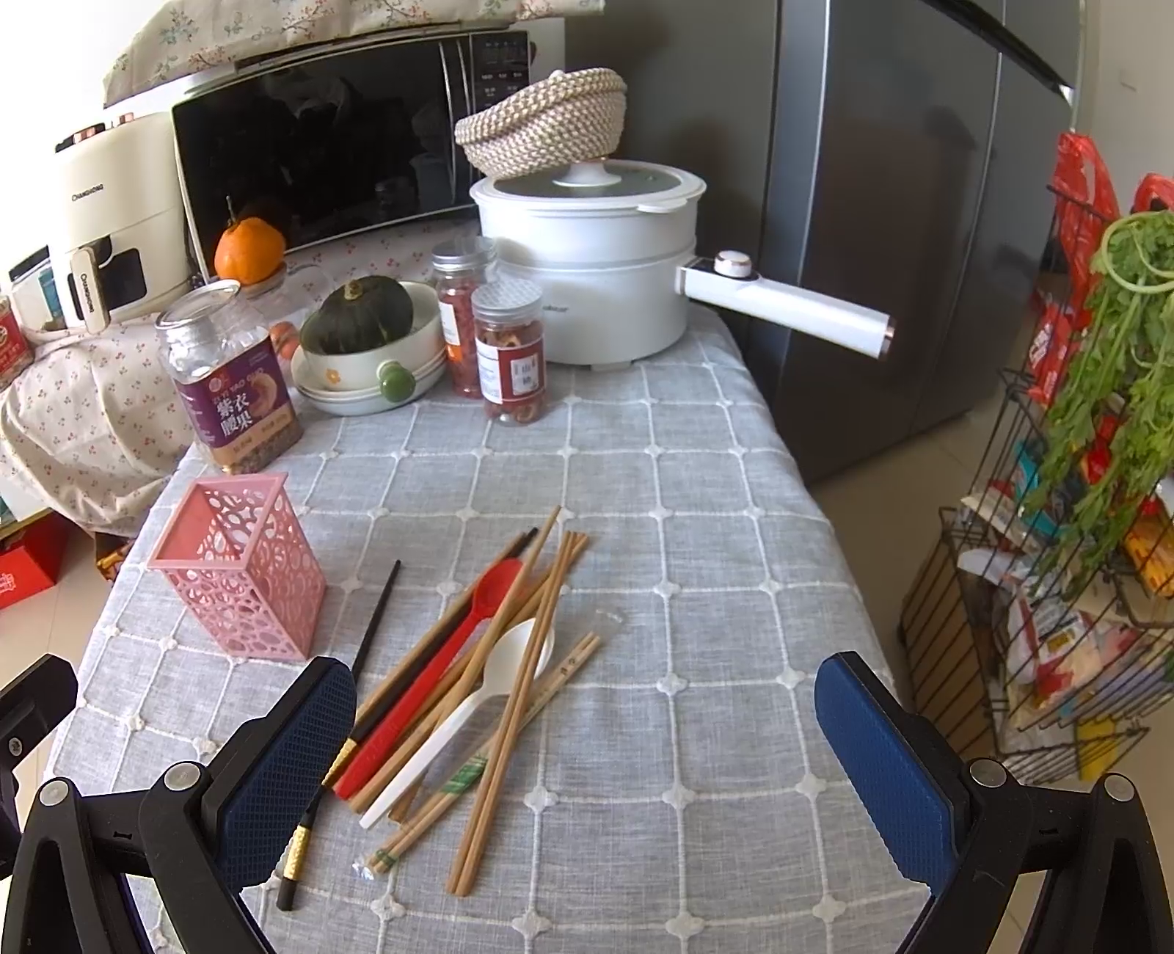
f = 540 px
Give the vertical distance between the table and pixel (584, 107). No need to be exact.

27 centimetres

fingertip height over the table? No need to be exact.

17 centimetres

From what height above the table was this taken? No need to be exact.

29 centimetres

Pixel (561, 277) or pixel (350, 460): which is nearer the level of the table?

Pixel (350, 460)

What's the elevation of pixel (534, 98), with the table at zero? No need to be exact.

28 centimetres

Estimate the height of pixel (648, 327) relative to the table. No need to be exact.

5 centimetres

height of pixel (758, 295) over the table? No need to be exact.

10 centimetres

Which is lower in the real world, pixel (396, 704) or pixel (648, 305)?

Pixel (396, 704)

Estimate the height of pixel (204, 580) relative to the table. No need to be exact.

8 centimetres

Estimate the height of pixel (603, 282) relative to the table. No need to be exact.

11 centimetres

